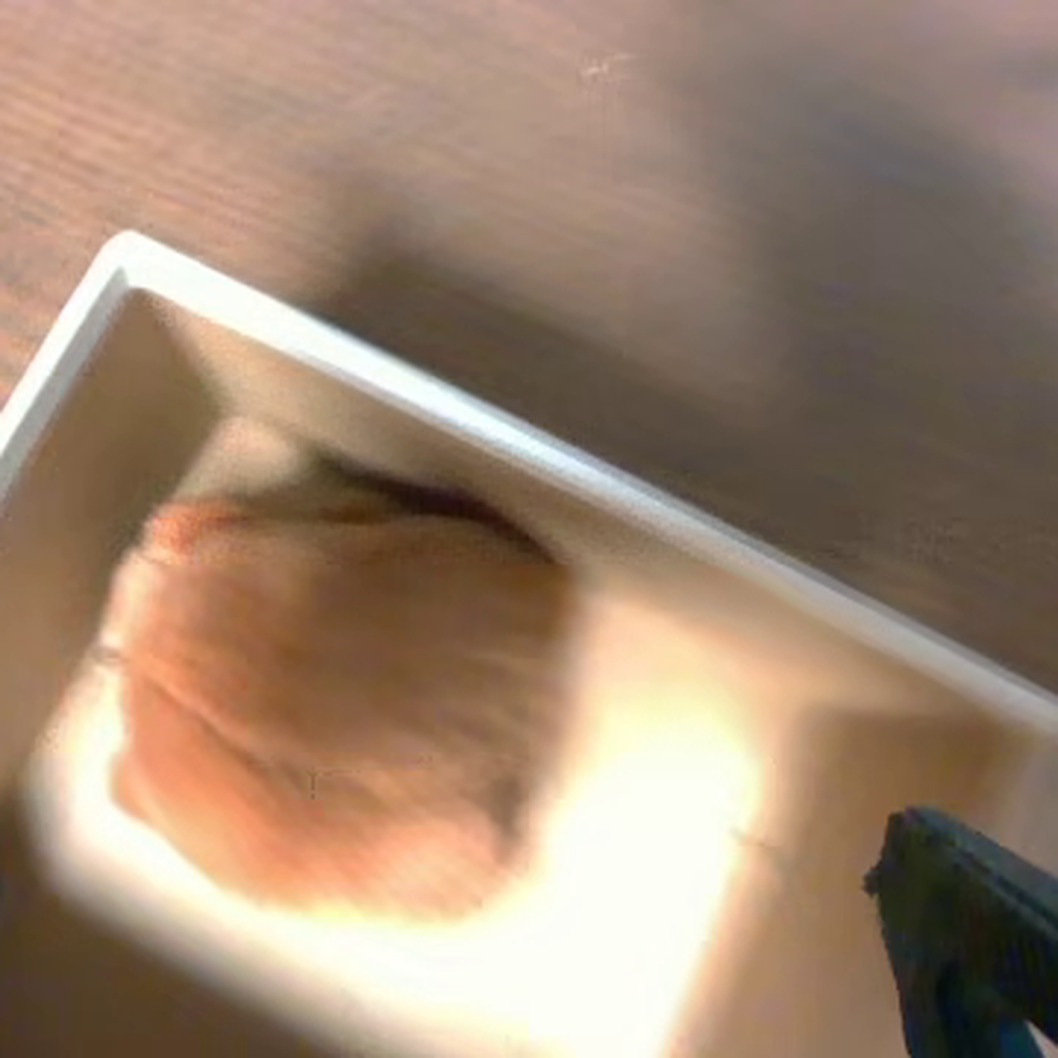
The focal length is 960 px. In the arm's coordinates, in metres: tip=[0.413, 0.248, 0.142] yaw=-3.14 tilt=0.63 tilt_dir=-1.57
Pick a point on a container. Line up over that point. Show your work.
Container: at (783, 715)
Spot straight below the gripper: (428, 778)
Gap right in the picture ≈ 0.094 m
Gap up in the picture ≈ 0.017 m
Picture right, in the arm's axes = (cos(yaw), sin(yaw)) = (cos(-3.14), sin(-3.14)) = (-1.000, -0.002)
Picture up, in the arm's axes = (-sin(yaw), cos(yaw)) = (0.002, -1.000)
Move = gap right · picture right + gap up · picture up = 0.094 · (-1.000, -0.002) + 0.017 · (0.002, -1.000) = (-0.094, -0.017) m
Goal = tip + move = (0.413, 0.248) + (-0.094, -0.017) = (0.319, 0.231) m
Distance to move = √((-0.094)² + (-0.017)²) = 0.096 m
Already lined up (within 0.02 m)? 0.096 ≥ 0.02, so no
